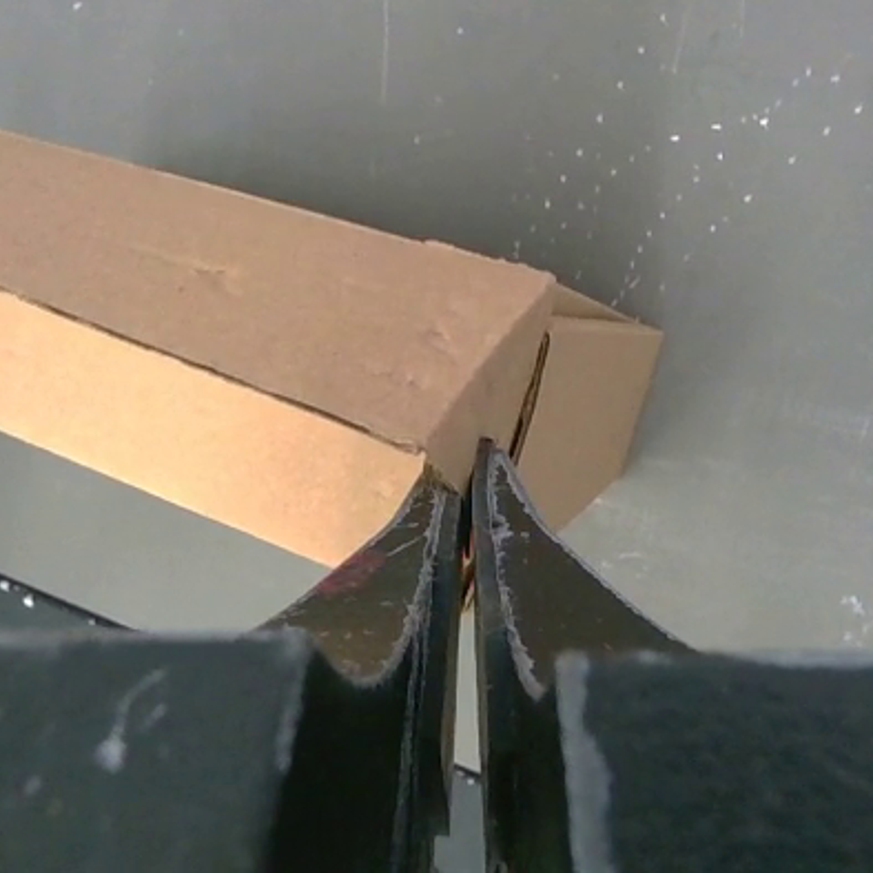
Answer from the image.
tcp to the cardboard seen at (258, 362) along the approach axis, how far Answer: about 1.2 in
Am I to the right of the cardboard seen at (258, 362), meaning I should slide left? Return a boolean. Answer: true
